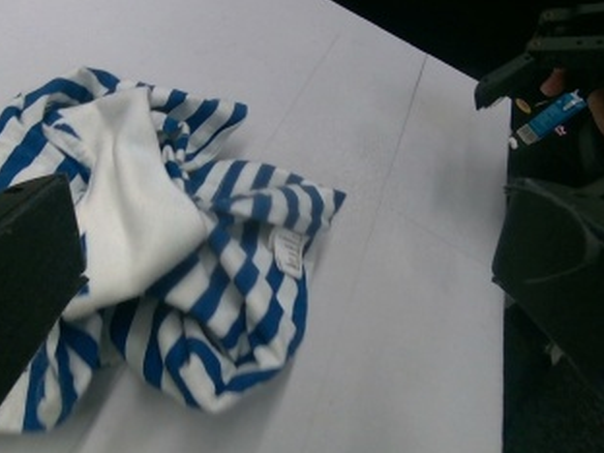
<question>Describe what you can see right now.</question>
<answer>A crumpled blue-and-white striped cloth lies on a pale surface between dark gripper fingers, with a few small items, including a blue and white one, in a dark area at the upper right.</answer>
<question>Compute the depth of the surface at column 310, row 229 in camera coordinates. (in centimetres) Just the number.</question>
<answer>22.6</answer>
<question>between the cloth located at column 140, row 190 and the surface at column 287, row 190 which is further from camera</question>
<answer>surface at column 287, row 190</answer>
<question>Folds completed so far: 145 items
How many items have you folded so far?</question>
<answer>145 items</answer>
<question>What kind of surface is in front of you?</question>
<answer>It is a plain, pale white or light grey tabletop.</answer>
